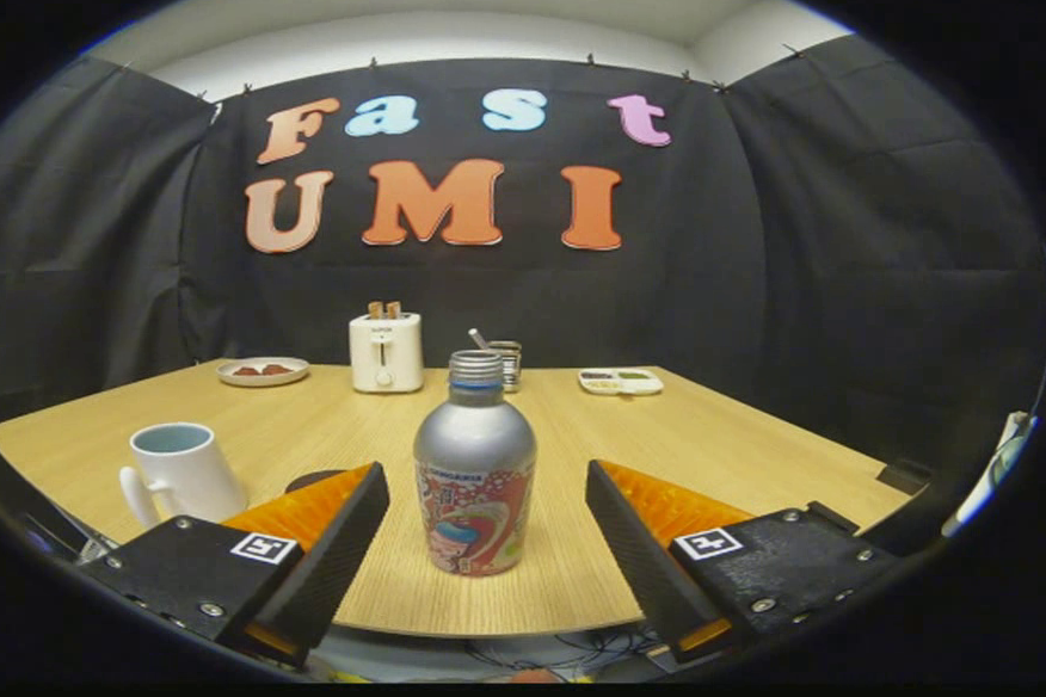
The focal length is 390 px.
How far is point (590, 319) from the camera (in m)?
0.934
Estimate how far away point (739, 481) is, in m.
0.307
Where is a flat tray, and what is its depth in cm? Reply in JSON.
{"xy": [620, 380], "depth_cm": 74.7}
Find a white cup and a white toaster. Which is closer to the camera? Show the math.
White cup: pixel (180, 472), depth ≈ 20.0 cm
White toaster: pixel (386, 352), depth ≈ 73.8 cm
Compare the depths: 20.0 < 73.8
Closer to the camera: white cup
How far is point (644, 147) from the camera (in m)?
0.869
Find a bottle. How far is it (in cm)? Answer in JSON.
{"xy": [474, 475], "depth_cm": 19.3}
